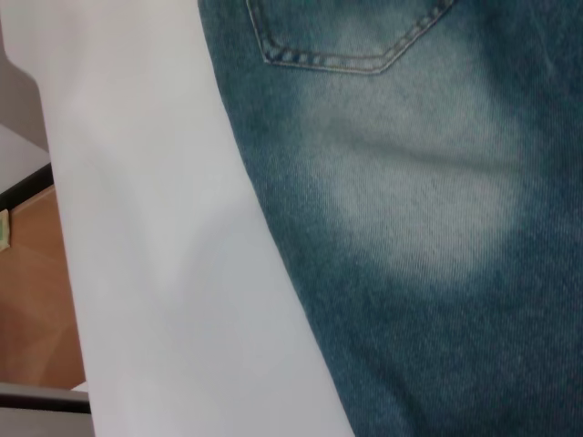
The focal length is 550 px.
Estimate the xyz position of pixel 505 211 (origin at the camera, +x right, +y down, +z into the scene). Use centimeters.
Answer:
(8.6, -0.3, 23.1)

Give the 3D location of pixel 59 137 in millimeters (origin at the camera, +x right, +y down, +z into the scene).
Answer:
(-149, -52, 350)

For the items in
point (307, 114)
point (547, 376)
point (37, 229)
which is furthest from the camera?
point (37, 229)

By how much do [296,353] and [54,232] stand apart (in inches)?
50.71

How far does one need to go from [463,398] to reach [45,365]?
1.227 metres

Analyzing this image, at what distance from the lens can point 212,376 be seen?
0.254 m

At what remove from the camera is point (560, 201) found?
22.4 cm

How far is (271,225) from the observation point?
270 mm

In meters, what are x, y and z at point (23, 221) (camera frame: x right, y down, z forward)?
(-0.708, 0.004, 1.437)

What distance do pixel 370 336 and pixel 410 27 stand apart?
15.5cm

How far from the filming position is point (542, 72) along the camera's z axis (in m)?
0.245

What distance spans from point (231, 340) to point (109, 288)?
8.1cm

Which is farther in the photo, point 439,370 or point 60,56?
point 60,56

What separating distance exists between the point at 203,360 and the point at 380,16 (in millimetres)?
193

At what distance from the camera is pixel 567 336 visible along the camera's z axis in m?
0.209

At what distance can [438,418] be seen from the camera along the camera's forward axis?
0.215 m

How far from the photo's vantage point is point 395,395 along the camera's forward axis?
0.223 metres

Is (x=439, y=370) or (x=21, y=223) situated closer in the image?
(x=439, y=370)

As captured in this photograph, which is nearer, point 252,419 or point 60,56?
point 252,419

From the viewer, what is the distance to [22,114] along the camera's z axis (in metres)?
1.320

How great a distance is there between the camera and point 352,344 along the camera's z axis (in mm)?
236

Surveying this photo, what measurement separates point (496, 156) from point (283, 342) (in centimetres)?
12.4

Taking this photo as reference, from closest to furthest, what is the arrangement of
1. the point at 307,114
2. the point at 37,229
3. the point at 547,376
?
the point at 547,376, the point at 307,114, the point at 37,229
